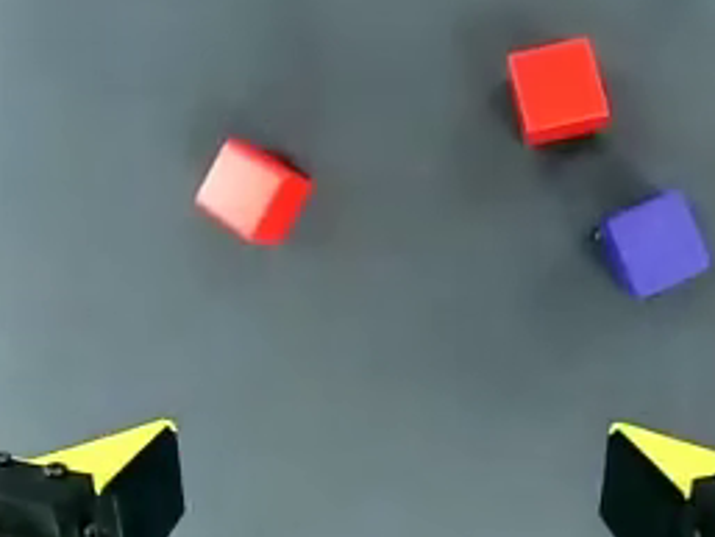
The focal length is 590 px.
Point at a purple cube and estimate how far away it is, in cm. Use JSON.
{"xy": [655, 249], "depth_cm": 18.6}
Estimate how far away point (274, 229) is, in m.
0.233
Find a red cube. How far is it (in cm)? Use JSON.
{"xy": [254, 193], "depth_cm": 21.9}
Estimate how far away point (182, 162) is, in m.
0.259
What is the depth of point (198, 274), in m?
0.255
